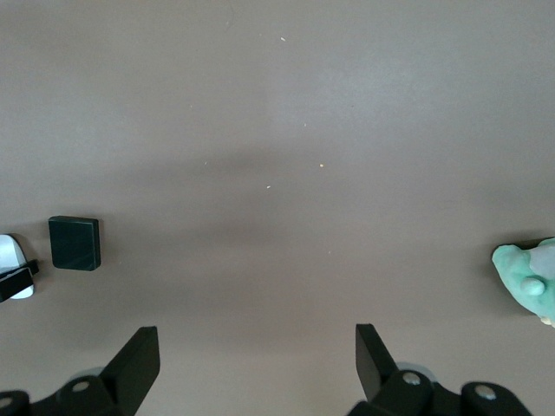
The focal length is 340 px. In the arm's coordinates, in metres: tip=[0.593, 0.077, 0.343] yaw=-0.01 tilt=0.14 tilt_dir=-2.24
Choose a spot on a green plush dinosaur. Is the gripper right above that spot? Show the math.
Green plush dinosaur: at (526, 270)
Going straight down, the gripper lands at: (290, 196)
Gap right in the image ≈ 0.311 m
Gap up in the image ≈ -0.085 m
Image right, in the arm's axes = (cos(yaw), sin(yaw)) = (cos(-0.01), sin(-0.01)) = (1.000, -0.010)
Image up, in the arm's axes = (-sin(yaw), cos(yaw)) = (0.010, 1.000)
Move = gap right × image right + gap up × image up = 0.311 × (1.000, -0.010) + (-0.085) × (0.010, 1.000) = (0.310, -0.088) m
Goal = tip + move = (0.593, 0.077) + (0.310, -0.088) = (0.903, -0.011) m
Length of the move = √(0.310² + (-0.088)²) = 0.322 m
Lined up (within 0.02 m)? 0.322 ≥ 0.02, so no
